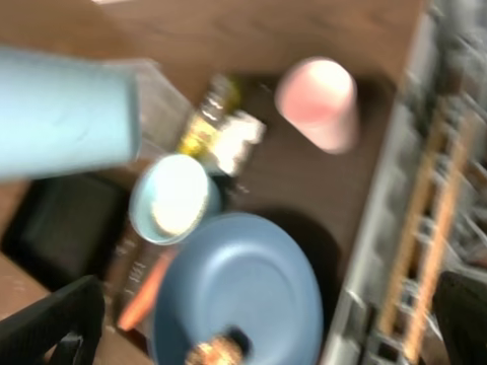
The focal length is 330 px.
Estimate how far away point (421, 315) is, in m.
0.28
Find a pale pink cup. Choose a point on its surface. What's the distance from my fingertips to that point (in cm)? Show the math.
Where the fingertips would meet: at (268, 301), depth ≈ 9.5 cm
Pale pink cup: at (316, 91), depth ≈ 36.4 cm
Ahead = object depth - fingertip depth = 36.4 - 9.5 = 26.9 cm
Right of the fingertips ≈ 5.2 cm
Down from the fingertips ≈ -13.3 cm
Straight-line distance = √(ahead² + right² + down²) = √(26.9² + 5.2² + (-13.3)²) = 30.5 cm
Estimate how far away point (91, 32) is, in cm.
83.4
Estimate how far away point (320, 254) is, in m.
0.36
